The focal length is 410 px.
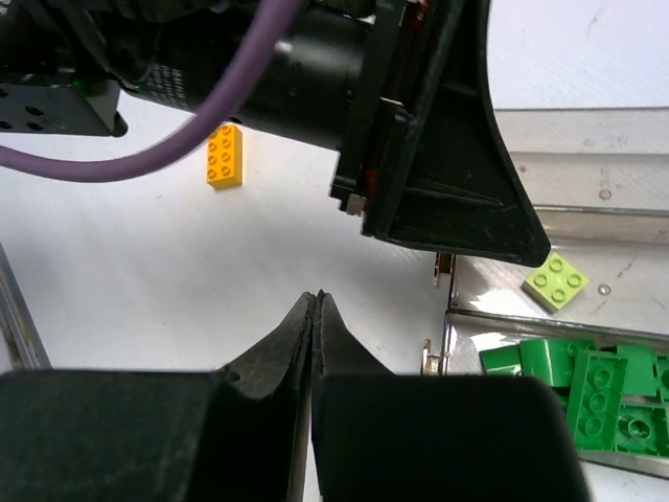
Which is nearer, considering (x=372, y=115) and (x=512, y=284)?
(x=372, y=115)

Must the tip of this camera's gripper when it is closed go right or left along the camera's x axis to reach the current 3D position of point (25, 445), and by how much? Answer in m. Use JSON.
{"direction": "left", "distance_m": 0.017}

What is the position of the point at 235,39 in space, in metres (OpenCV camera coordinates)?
(-0.039, -0.085, 0.159)

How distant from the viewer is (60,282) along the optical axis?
18.38 inches

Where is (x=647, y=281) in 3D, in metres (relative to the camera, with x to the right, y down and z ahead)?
(0.234, 0.018, 0.302)

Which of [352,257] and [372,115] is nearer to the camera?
[372,115]

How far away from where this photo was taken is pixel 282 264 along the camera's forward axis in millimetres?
392

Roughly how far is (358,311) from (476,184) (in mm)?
210

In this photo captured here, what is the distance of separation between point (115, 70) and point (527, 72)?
0.35 metres

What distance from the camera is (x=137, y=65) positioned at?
6.59 inches

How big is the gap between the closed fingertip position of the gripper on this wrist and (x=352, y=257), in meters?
0.23

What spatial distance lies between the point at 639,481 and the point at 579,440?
0.200 feet

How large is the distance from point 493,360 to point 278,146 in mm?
292

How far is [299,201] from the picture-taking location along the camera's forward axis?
16.02 inches

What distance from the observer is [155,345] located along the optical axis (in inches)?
16.04

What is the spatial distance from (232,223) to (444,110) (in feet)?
1.00

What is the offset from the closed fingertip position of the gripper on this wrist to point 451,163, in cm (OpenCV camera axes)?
(5.3, -5.4, 1.4)

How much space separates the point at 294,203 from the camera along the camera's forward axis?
408 mm

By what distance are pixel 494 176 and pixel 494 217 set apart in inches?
0.69

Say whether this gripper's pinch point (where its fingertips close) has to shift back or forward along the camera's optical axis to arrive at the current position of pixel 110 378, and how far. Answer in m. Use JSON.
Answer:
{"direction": "back", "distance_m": 0.115}

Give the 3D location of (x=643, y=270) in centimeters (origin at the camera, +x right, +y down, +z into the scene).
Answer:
(23.3, 1.0, 30.5)

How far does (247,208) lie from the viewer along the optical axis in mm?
422

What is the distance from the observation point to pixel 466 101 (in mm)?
151

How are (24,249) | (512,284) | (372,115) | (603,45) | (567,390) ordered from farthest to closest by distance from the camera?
(24,249) > (603,45) > (512,284) > (567,390) > (372,115)

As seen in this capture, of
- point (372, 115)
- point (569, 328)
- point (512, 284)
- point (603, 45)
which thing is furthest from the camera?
point (603, 45)

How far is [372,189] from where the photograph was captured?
16.1 centimetres

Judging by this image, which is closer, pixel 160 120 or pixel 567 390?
pixel 567 390
